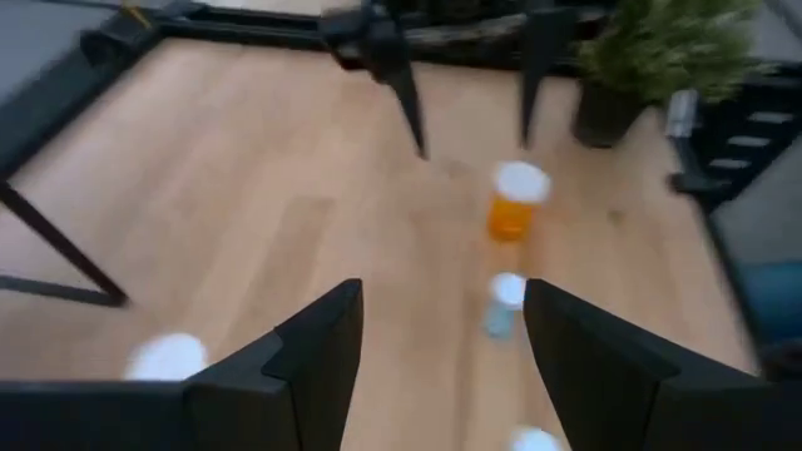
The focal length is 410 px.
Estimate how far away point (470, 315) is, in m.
0.342
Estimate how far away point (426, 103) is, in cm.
53.3
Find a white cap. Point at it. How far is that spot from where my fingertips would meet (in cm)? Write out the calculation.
Where the fingertips would meet: pixel (441, 300), depth ≈ 11.0 cm
White cap: pixel (521, 181), depth ≈ 35.0 cm
Ahead = object depth - fingertip depth = 35.0 - 11.0 = 24.0 cm
Right of the fingertips ≈ 9.2 cm
Down from the fingertips ≈ -6.1 cm
Total distance = √(ahead² + right² + down²) = √(24.0² + 9.2² + (-6.1)²) = 26.4 cm
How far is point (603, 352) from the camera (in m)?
0.069
